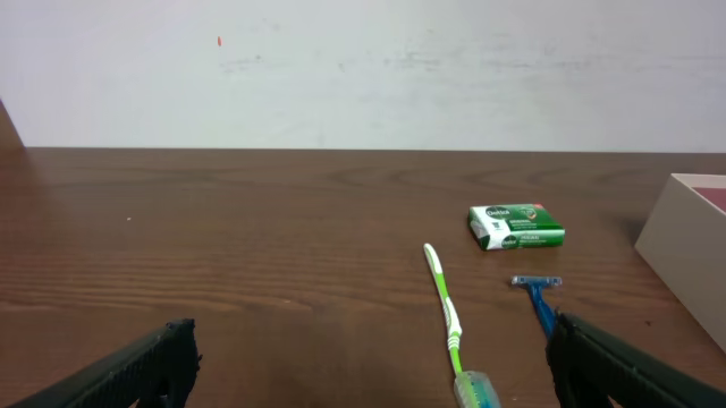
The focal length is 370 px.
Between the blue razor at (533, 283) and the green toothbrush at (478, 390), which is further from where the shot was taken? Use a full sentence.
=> Comparing the blue razor at (533, 283) and the green toothbrush at (478, 390), the more distant object is the blue razor.
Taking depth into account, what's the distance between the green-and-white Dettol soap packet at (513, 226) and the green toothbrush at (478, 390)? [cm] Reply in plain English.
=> Straight-line distance, the green-and-white Dettol soap packet at (513, 226) to the green toothbrush at (478, 390): 19.0 cm.
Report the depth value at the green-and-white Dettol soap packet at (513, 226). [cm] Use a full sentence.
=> The distance from the camera to the green-and-white Dettol soap packet at (513, 226) is 38.4 cm.
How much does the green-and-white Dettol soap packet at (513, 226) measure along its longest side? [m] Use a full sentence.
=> The maximum extent of the green-and-white Dettol soap packet at (513, 226) is roughly 0.093 m.
